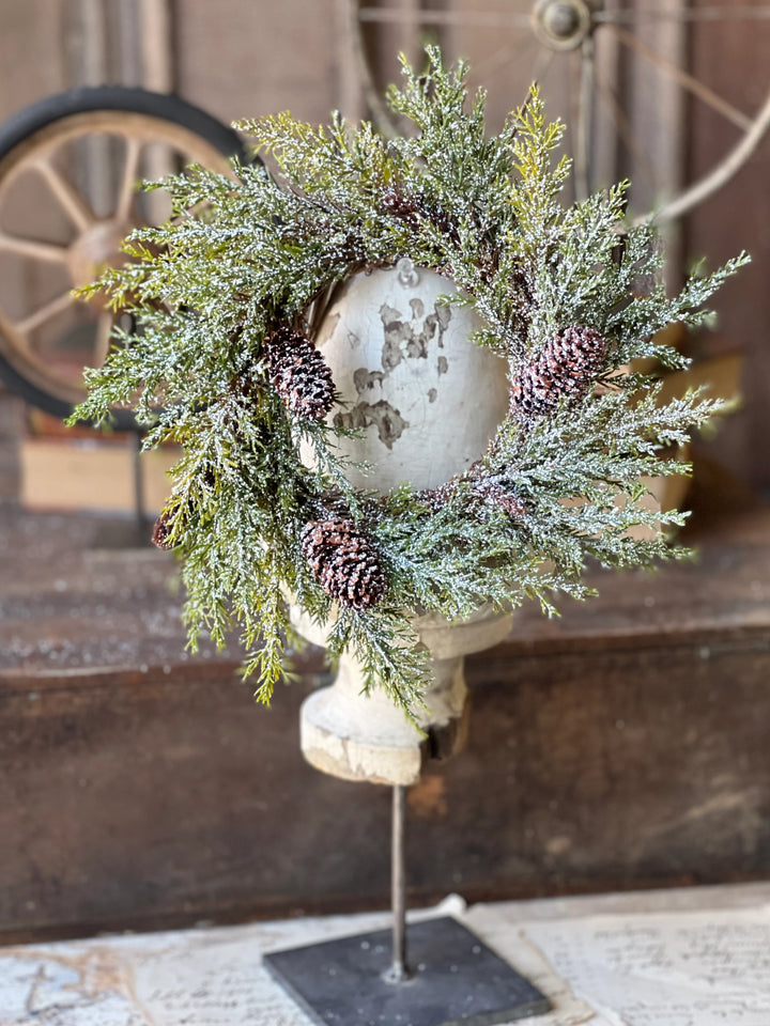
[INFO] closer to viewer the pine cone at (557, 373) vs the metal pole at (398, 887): The pine cone
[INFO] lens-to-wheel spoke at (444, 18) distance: 1.60 m
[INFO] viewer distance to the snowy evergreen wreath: 0.92 m
